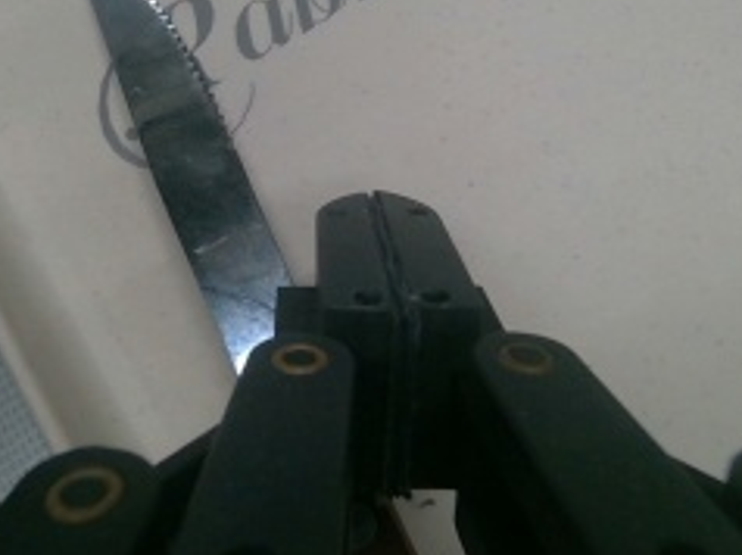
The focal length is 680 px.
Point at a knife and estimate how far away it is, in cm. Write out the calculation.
Location: (194, 166)
Edge pixels: (151, 166), (228, 133)
Apparent size = √((228 − 151)² + (166 − 133)²) = 84 px
Physical size ≈ 1.5 cm
Depth = focal length × physical size / apparent size = 680 × 1.5 / 84 = 12.1 cm
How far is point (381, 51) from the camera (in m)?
0.129
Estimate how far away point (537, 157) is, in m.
0.121
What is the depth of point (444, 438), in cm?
7.4
